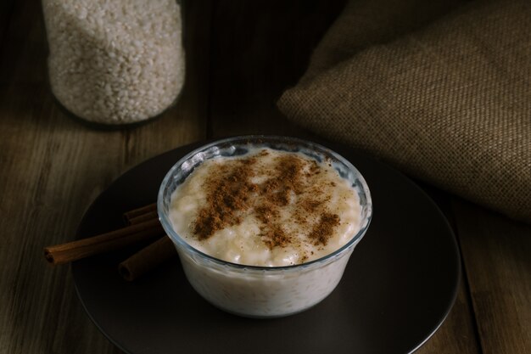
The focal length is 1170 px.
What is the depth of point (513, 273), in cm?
64.2
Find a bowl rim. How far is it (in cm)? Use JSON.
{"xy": [248, 267], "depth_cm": 54.1}
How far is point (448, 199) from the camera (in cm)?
69.2
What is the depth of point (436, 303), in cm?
58.1
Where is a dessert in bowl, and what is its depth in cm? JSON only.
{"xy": [264, 222], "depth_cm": 57.0}
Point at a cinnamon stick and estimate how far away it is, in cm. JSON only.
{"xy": [103, 242], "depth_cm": 60.3}
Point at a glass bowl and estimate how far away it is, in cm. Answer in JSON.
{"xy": [262, 278], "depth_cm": 55.0}
